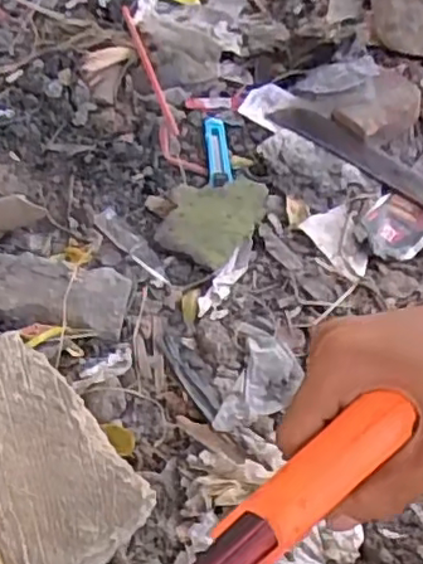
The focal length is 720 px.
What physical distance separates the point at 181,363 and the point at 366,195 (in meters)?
0.29

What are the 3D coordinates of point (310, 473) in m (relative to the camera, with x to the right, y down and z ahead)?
(0.043, 0.084, 0.310)

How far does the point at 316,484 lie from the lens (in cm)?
30.8

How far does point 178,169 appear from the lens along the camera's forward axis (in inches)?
33.07

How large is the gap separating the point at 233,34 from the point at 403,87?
22.0 centimetres

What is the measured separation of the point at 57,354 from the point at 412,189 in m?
0.43

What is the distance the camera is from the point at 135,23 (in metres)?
0.96

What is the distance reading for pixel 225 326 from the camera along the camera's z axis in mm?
703

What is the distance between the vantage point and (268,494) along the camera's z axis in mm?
316

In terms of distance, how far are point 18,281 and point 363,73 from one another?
1.507 ft

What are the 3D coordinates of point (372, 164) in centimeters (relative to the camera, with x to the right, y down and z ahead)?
(17.2, -12.1, 84.8)

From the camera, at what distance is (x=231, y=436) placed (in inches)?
24.60

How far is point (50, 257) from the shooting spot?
71.9 cm

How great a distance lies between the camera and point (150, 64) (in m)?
0.91

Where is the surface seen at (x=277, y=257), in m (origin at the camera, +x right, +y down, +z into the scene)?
(0.066, -0.020, 0.767)

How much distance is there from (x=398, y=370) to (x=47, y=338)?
1.388 feet

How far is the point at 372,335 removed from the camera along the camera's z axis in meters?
0.33
